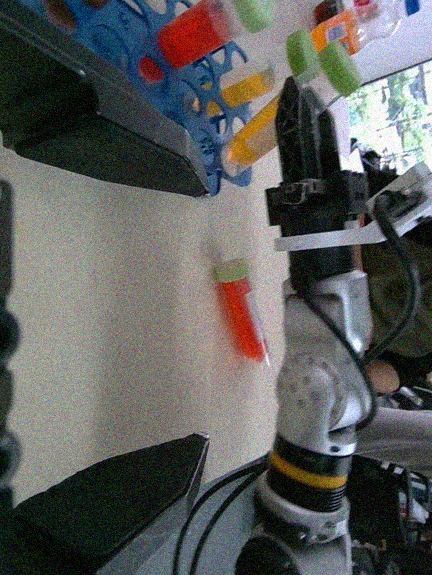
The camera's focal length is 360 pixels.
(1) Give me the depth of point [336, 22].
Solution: That's 563 mm.
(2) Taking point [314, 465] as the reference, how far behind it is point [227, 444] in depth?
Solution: About 105 mm.
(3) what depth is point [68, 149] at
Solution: The camera is 68 mm from point [68, 149].
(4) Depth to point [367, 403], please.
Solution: Close to 239 mm.
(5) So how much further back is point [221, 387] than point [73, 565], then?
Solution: My estimate is 287 mm.
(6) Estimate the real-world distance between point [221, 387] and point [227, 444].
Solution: Looks like 56 mm.
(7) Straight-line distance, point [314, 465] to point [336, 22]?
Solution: approx 648 mm
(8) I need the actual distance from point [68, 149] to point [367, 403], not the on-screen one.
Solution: Just about 240 mm.
